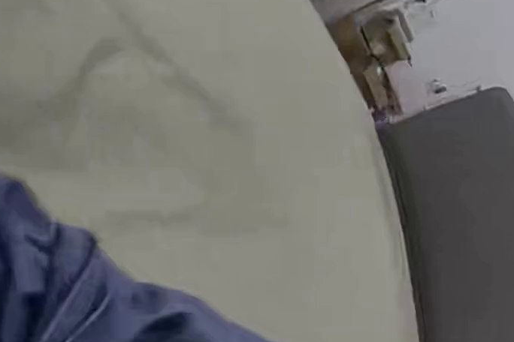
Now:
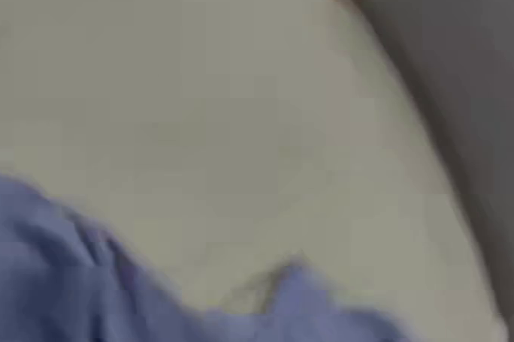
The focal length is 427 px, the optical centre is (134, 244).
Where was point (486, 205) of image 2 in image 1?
out of view
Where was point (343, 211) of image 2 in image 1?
[361, 332]
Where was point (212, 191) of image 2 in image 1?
[318, 301]
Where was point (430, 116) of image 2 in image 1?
[415, 264]
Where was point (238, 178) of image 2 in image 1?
[328, 293]
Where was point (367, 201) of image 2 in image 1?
[370, 327]
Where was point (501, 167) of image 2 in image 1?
[459, 327]
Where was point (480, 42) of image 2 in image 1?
[479, 220]
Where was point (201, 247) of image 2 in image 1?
out of view
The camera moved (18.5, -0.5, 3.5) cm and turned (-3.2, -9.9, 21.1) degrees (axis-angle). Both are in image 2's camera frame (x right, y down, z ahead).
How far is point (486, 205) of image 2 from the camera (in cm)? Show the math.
Match in image 1: out of view, so can't triangulate
Estimated depth: about 66.9 cm
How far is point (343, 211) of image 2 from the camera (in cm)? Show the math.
Match in image 1: (361, 332)
Lens distortion: too large to triangulate
Estimated depth: about 43.0 cm
